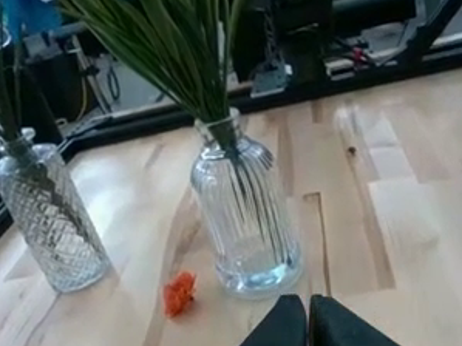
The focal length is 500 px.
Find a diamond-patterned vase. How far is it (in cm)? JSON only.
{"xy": [31, 178], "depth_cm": 38.0}
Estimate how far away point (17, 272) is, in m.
0.475
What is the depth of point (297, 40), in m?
0.682
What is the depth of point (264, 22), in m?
0.665
